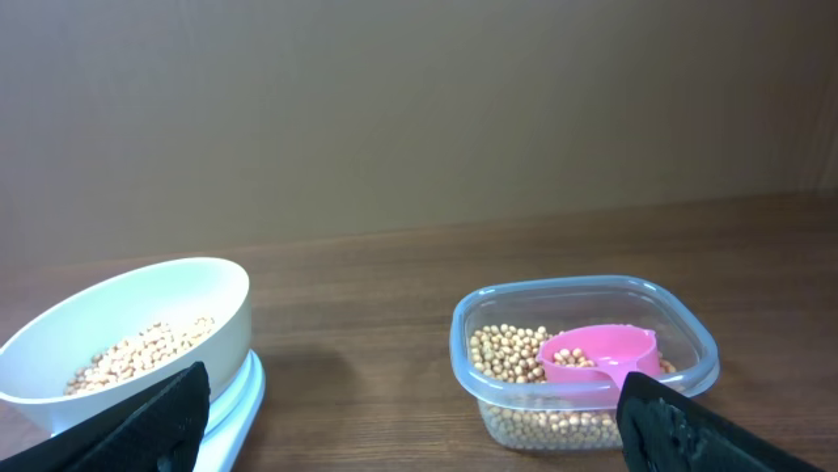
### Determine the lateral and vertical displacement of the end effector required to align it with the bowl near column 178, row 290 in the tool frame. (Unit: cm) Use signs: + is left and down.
(+22, +13)

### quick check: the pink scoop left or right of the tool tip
right

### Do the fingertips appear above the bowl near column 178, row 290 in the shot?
no

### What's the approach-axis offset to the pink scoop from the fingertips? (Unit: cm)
17

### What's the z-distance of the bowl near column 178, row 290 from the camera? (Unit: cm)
38

